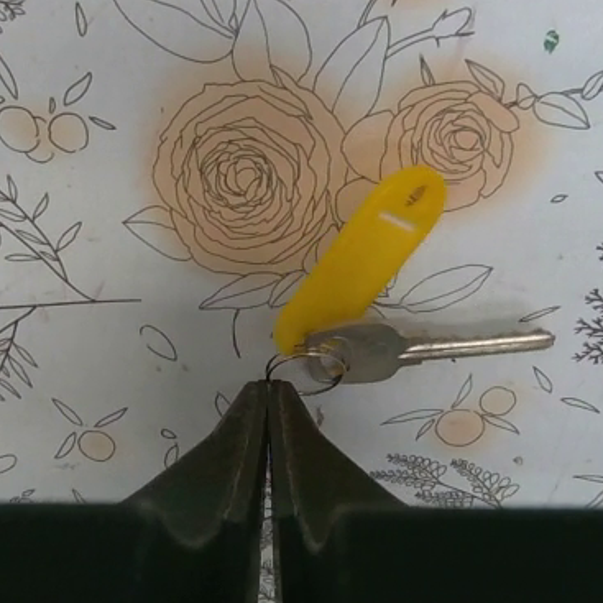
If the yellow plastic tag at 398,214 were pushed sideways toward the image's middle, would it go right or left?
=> left
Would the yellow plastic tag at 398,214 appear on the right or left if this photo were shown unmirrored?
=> right
